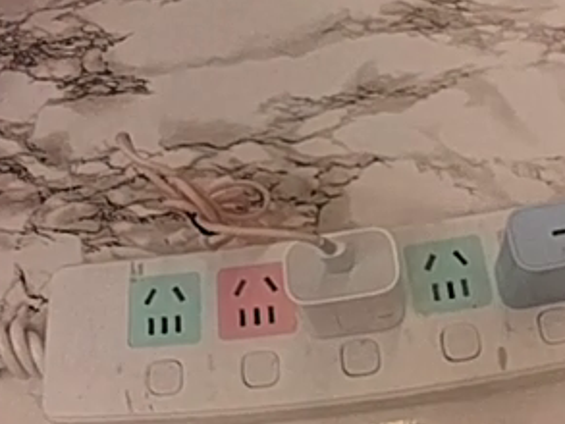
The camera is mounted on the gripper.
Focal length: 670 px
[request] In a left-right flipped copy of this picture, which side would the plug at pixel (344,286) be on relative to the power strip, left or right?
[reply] Left.
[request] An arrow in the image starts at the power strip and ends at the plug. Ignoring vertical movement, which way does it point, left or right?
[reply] Right.
